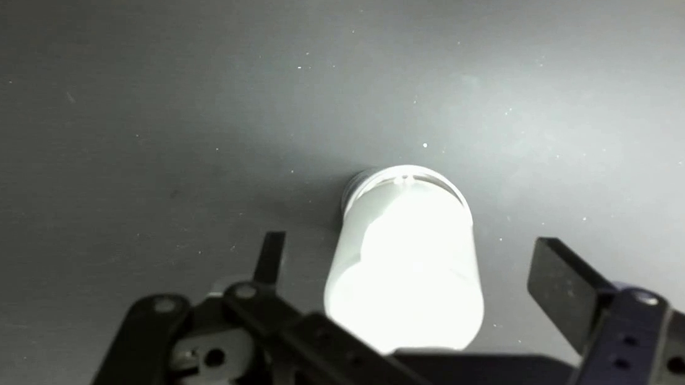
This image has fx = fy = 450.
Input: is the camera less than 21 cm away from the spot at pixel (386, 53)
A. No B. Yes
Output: A. No
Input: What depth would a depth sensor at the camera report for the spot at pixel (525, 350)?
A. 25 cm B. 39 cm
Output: B. 39 cm
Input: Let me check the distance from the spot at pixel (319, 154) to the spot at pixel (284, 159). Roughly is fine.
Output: 3 cm
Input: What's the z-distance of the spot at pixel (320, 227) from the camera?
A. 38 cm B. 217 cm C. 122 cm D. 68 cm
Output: A. 38 cm
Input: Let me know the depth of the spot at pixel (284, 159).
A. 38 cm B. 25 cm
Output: A. 38 cm
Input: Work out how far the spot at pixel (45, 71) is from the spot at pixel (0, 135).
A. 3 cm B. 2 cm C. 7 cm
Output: C. 7 cm
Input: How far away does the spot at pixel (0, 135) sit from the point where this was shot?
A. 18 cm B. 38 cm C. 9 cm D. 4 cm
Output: B. 38 cm
